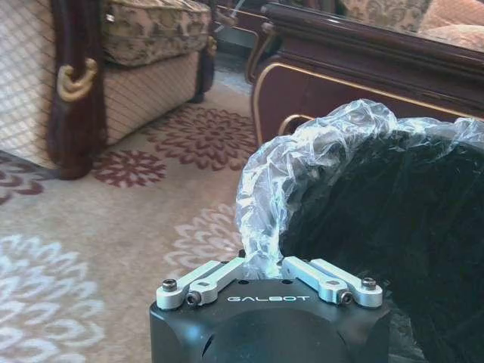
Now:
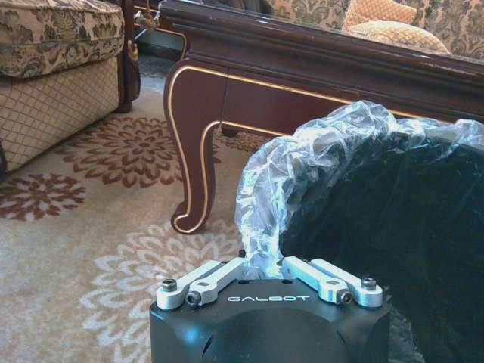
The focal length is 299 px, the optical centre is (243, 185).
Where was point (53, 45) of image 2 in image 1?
[156, 39]
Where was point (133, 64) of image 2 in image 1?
[210, 59]
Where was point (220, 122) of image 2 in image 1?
[299, 116]
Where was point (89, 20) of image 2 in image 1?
[185, 17]
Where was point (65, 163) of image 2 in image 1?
[149, 143]
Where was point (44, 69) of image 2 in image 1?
[147, 60]
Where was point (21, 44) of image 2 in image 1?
[134, 37]
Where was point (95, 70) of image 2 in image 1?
[180, 62]
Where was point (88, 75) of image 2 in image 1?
[174, 66]
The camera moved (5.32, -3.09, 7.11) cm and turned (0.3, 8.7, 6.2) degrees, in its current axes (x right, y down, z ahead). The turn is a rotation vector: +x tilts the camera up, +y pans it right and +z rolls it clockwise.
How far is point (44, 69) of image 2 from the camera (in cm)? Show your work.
In image 1: (147, 60)
Lens distortion: small
Corrected for the turn = (147, 60) rotated by (-0.3, -8.7, -6.2) degrees = (80, 68)
Parallax in x = 80 − 44 = 36 px
Pixels from centre = 80 − 243 = -163 px
Depth = (focal length × move right − pixels from centre × move ahead) ÷ parallax = (299 × 5.32 − (-163) × 7.11) ÷ 36 = (1590.68 − (-1158.93)) ÷ 36 = 2749.61 ÷ 36 = 76.4 cm
